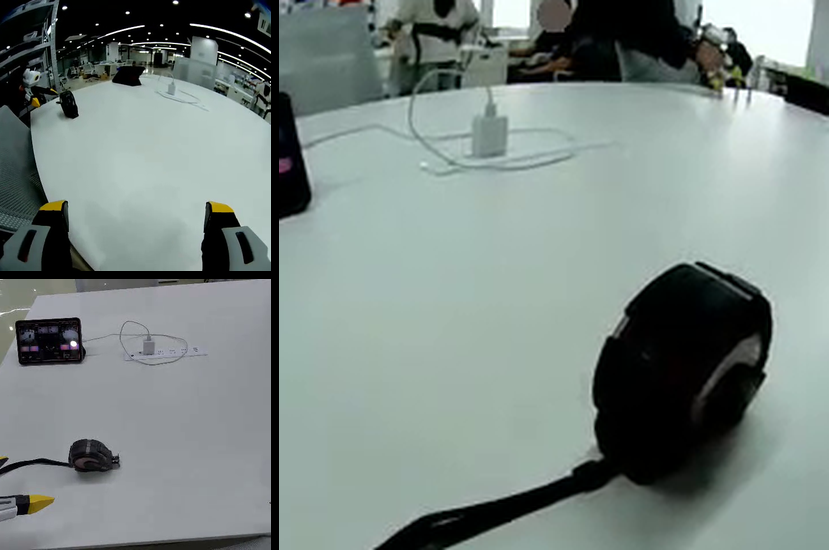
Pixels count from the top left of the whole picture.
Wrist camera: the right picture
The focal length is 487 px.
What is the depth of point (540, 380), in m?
0.266
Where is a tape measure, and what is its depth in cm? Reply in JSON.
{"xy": [682, 369], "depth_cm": 17.6}
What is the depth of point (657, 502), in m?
0.207
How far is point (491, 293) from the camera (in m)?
0.334
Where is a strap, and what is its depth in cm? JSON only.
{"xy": [427, 532], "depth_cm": 17.9}
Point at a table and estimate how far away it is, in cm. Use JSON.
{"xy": [643, 155], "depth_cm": 66.5}
